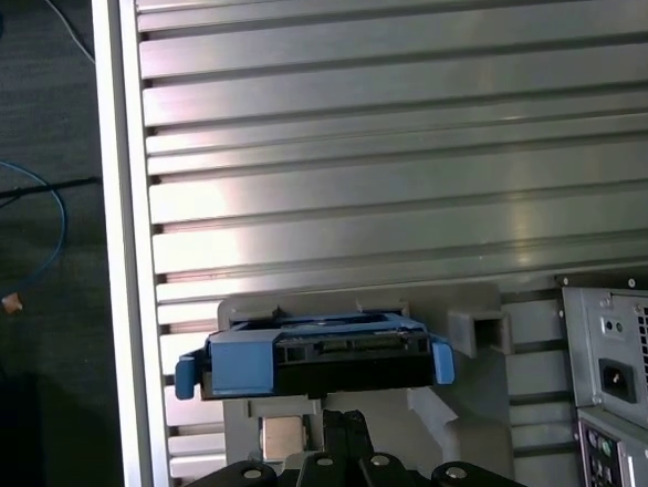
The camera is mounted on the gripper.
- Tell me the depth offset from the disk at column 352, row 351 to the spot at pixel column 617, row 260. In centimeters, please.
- 15.7 cm
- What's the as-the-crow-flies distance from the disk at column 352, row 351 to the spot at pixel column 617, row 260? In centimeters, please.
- 27.1 cm
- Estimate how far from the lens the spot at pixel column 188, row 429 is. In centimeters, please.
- 33.5 cm
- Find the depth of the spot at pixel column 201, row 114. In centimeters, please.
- 35.2 cm
